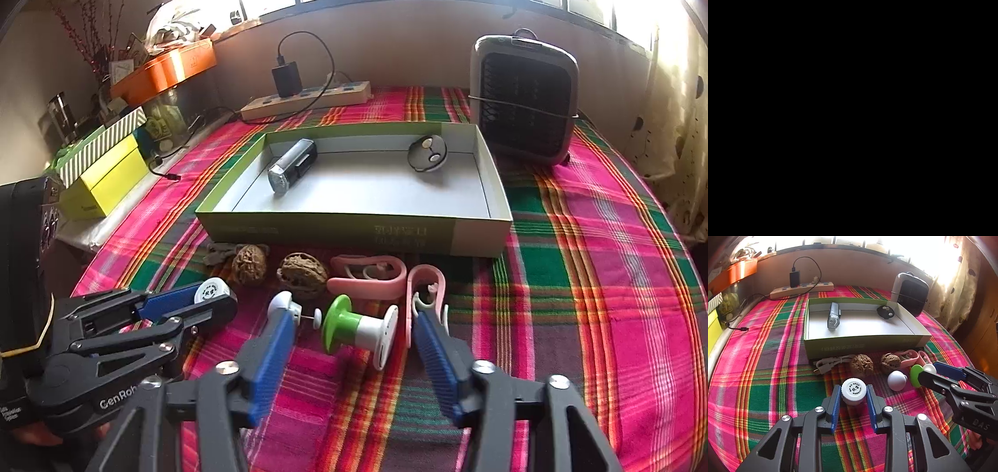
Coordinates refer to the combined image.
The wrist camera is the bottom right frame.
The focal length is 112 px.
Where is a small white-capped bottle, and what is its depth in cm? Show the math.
Position in the image: (854, 390)
Opposite edges: (854, 377), (854, 405)
Span in the image = 405 - 377 = 28 px
Physical span: about 2.9 cm
Distance = focal length * physical span / span in the image = 112 * 2.9 / 28 = 11.6 cm
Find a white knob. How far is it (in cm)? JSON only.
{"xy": [896, 380], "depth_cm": 12.5}
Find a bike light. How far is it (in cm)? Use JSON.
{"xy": [833, 318], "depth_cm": 18.3}
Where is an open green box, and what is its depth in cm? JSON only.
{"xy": [864, 345], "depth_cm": 15.7}
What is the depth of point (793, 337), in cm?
17.3
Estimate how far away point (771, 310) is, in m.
0.234
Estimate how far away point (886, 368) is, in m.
0.139
